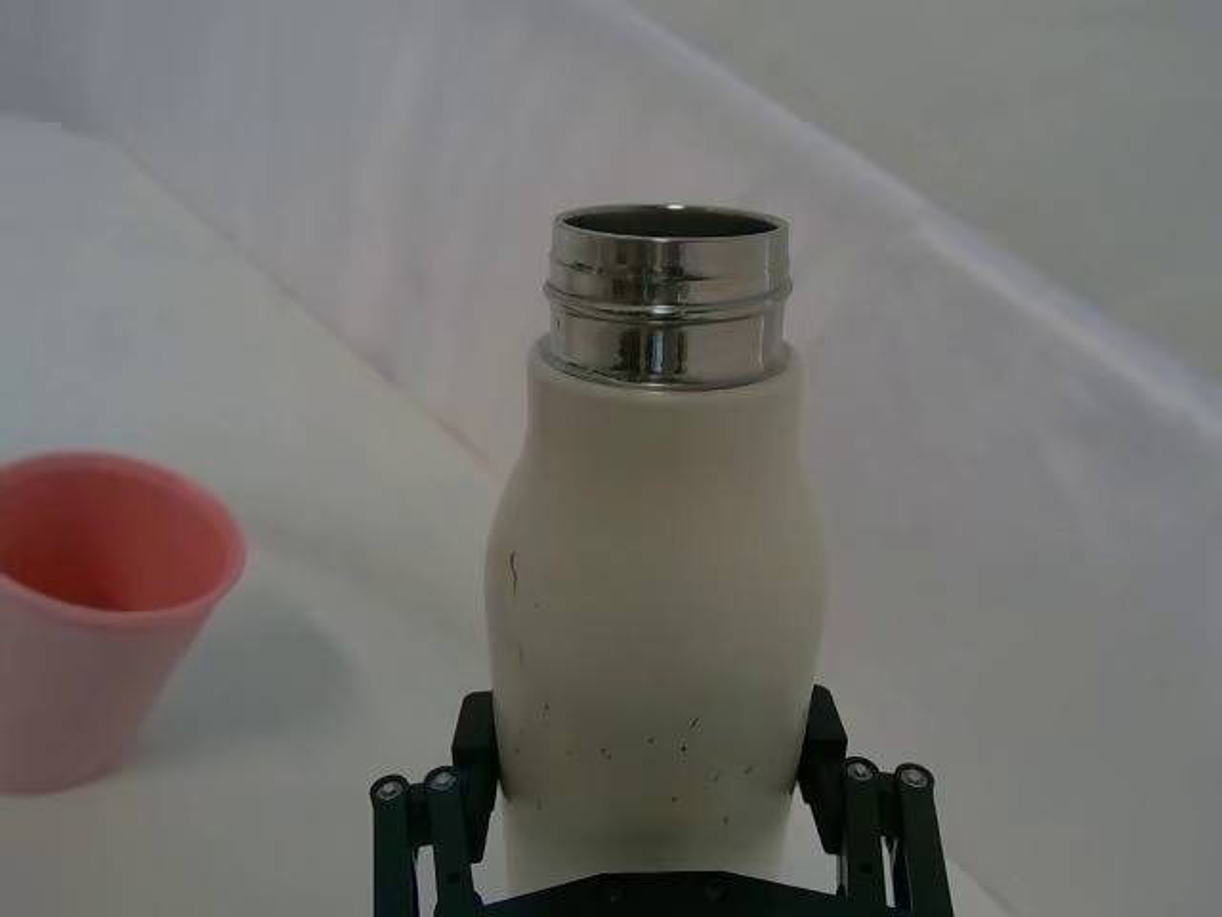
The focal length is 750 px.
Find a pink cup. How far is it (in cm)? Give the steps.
Pixel: (121, 554)
Endpoints: (122, 457), (122, 753)
Size in the image = 753 − 457 = 296 px
Physical size ≈ 9.2 cm
Distance = focal length × physical size ÷ size in the image = 750 × 9.2 ÷ 296 = 23.3 cm
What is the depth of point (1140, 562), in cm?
38.9
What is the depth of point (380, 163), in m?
0.527
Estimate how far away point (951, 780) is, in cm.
45.1
